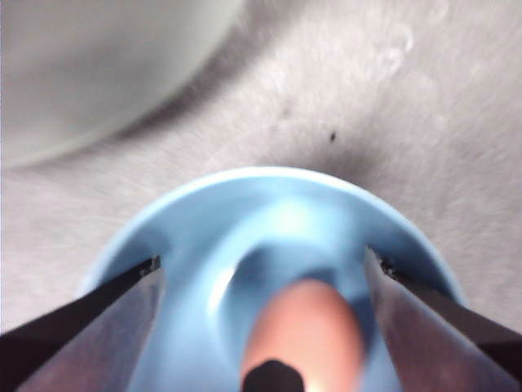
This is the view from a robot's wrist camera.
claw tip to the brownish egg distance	0.03 m
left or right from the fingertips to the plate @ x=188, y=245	left
